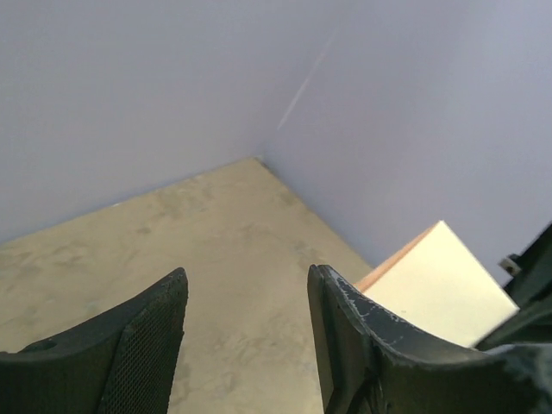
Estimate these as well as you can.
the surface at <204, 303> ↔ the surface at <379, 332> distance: 53.7 cm.
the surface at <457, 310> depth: 23.5 cm.
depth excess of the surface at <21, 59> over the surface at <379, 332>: 27.3 cm.
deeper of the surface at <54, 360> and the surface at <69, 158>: The surface at <69, 158>.
